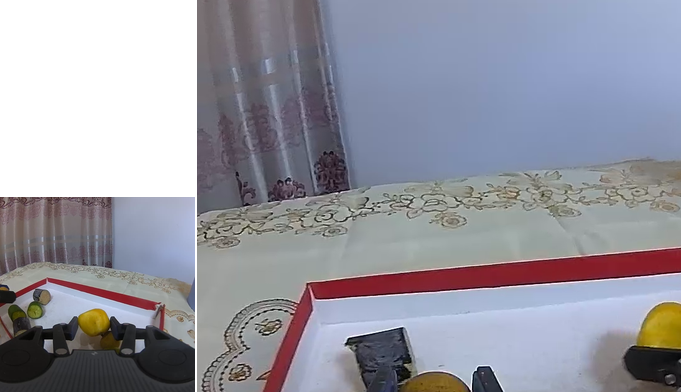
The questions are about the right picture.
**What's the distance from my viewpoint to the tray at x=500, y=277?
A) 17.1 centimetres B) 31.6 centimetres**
B) 31.6 centimetres

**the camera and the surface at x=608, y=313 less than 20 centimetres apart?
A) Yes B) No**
B) No

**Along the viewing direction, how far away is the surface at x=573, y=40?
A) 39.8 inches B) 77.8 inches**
A) 39.8 inches

